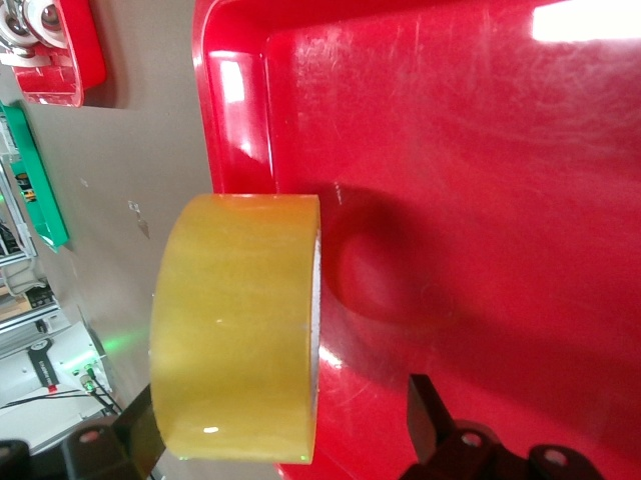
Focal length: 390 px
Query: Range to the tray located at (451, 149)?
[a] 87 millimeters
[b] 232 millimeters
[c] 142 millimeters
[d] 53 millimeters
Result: [c]
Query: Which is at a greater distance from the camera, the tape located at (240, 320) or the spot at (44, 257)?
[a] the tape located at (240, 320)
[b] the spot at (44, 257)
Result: [b]
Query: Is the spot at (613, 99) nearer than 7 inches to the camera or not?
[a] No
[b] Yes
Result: [b]
